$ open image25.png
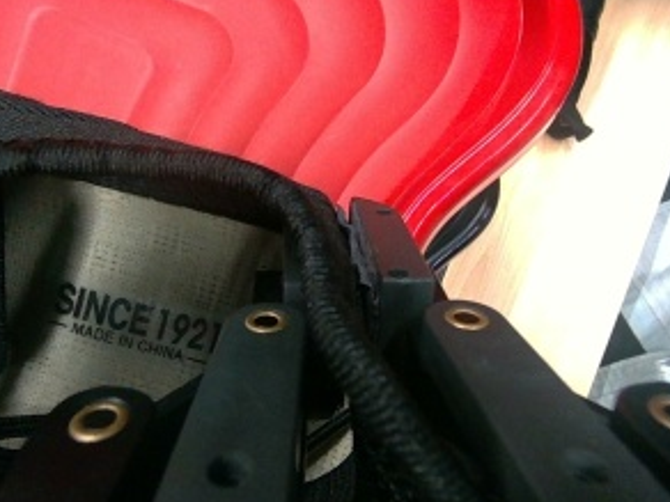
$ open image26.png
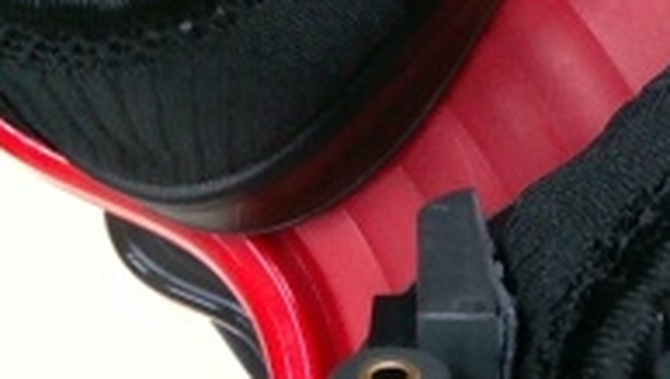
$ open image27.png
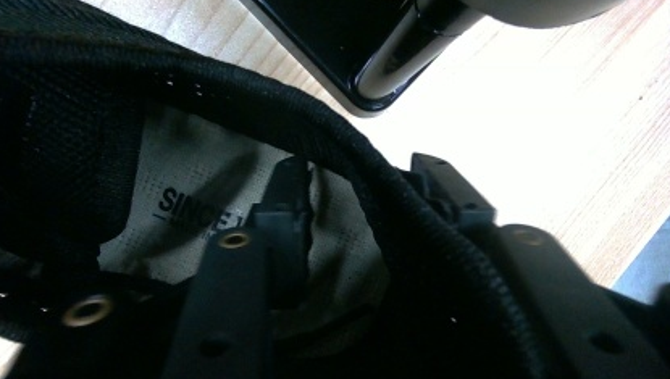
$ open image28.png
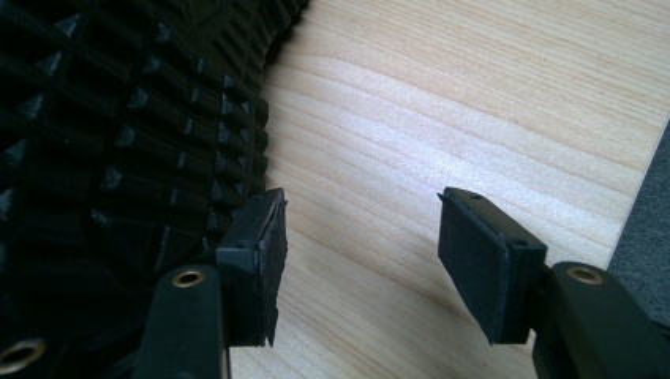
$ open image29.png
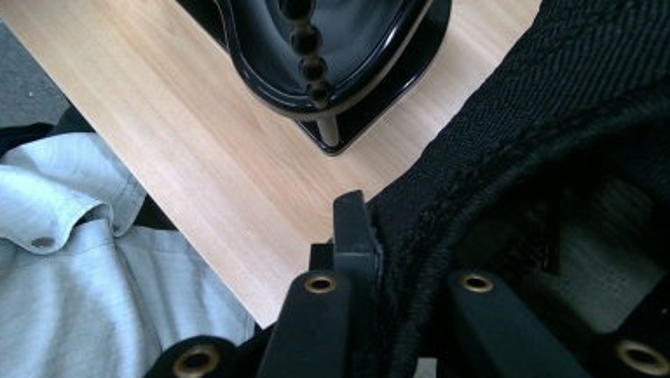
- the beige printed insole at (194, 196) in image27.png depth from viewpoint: 13.2 centimeters
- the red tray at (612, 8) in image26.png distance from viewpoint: 16.6 centimeters
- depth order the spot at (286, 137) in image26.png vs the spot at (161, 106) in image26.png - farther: the spot at (286, 137) in image26.png
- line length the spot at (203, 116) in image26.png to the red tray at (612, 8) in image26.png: 9.9 centimeters
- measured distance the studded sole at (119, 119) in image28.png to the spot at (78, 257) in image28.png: 3.2 centimeters
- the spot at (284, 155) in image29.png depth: 36.4 centimeters
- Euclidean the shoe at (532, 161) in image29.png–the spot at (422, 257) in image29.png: 2.8 centimeters
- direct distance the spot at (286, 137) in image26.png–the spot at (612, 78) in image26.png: 7.9 centimeters
